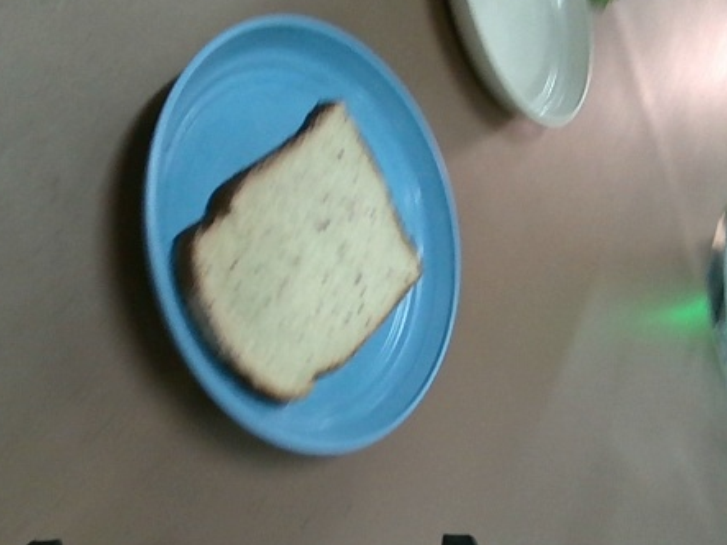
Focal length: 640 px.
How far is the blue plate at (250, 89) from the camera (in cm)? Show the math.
True size ≈ 19.9 cm
Edges: (258, 18), (345, 452)
Apparent size = √((345 − 258)² + (452 − 18)²) = 443 px
Depth = focal length × true size / apparent size = 640 × 19.9 / 443 = 28.7 cm
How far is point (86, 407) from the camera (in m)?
0.236
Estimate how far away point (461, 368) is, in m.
0.409
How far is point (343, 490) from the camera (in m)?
0.326
